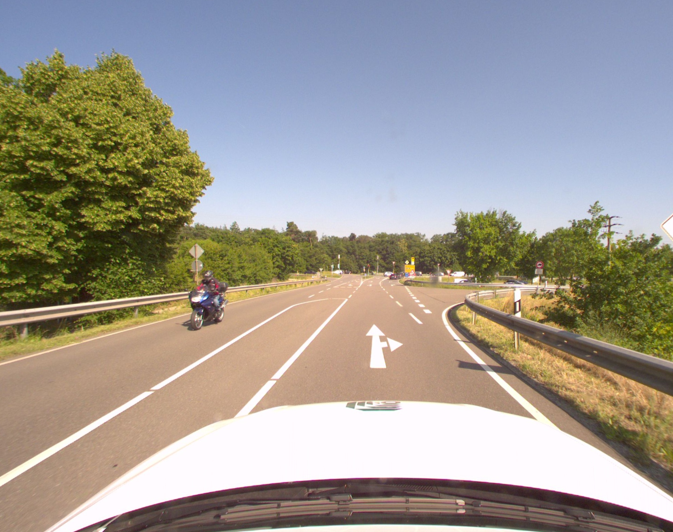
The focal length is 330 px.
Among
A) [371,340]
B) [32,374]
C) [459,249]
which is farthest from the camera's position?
[459,249]

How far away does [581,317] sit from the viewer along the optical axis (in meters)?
10.8

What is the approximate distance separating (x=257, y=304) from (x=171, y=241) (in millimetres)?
5735

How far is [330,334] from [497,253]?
1403 inches

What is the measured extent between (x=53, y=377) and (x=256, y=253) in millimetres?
47743

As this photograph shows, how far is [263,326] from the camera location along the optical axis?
1031cm

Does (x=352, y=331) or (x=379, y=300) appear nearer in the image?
(x=352, y=331)

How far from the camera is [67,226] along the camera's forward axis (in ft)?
43.1

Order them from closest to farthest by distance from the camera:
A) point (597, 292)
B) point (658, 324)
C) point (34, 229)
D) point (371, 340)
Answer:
point (371, 340) < point (658, 324) < point (597, 292) < point (34, 229)

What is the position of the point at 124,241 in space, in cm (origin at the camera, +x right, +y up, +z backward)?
(-845, 97, -1449)

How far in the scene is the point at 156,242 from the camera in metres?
18.5

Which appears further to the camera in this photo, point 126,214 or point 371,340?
point 126,214

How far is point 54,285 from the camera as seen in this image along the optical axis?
1278cm

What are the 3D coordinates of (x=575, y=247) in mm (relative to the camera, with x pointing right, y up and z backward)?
(7867, 610, -10195)

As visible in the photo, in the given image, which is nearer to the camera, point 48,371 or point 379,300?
point 48,371

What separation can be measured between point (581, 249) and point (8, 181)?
64.1ft

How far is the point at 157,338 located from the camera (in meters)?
8.81

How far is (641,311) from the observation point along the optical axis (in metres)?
8.38

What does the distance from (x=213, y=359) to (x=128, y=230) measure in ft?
35.8

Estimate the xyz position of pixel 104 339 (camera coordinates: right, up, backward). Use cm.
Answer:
(-563, -180, -880)

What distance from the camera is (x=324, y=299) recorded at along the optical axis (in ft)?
70.4

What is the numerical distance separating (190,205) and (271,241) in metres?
55.7

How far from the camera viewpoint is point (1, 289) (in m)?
12.2
